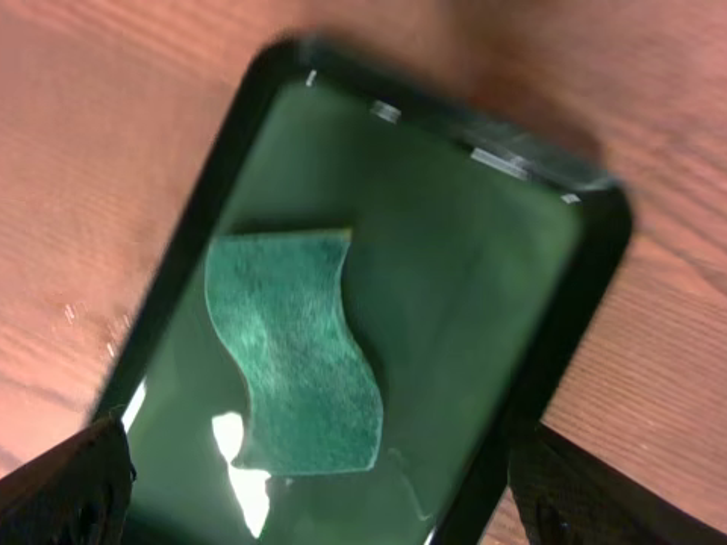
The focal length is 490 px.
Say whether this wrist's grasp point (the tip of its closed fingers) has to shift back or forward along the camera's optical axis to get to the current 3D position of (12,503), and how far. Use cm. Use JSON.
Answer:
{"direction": "back", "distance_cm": 3.6}

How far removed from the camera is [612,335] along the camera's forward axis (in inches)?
10.52

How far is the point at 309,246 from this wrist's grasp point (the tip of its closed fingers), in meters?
0.149

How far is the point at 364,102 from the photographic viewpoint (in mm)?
254

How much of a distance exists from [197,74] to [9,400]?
0.207 meters

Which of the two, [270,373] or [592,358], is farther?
[592,358]

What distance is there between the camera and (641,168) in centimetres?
26.6

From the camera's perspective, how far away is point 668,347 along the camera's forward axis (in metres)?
0.268

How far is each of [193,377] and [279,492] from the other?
77mm

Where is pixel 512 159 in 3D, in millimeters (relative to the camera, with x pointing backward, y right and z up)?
(-257, 75, 57)

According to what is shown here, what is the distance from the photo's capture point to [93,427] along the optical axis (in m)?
0.082

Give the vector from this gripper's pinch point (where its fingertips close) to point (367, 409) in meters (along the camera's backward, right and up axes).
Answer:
(-0.155, 0.011, -0.035)

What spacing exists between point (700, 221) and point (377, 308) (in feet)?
0.564

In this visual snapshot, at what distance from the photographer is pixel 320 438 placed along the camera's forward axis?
0.253 metres

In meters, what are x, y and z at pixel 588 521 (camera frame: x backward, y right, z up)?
(-0.074, 0.032, -0.036)

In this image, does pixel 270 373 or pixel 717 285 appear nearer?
pixel 270 373

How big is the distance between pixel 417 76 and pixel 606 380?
187 millimetres

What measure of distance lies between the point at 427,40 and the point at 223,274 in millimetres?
161

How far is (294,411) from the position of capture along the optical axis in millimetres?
248

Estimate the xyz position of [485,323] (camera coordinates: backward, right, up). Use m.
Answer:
(-0.261, 0.062, -0.026)

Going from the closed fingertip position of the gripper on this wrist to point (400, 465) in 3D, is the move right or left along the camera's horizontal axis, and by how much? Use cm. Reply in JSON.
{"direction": "right", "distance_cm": 2.8}

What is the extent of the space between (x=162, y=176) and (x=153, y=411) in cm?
12.6

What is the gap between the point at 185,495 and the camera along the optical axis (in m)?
0.256

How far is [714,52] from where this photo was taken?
0.266 m
